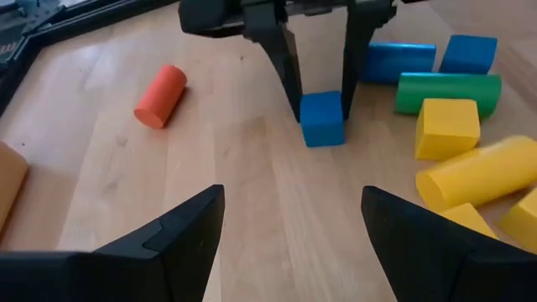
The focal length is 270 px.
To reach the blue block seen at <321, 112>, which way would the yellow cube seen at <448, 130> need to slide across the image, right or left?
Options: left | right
left
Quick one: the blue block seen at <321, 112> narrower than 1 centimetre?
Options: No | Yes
No
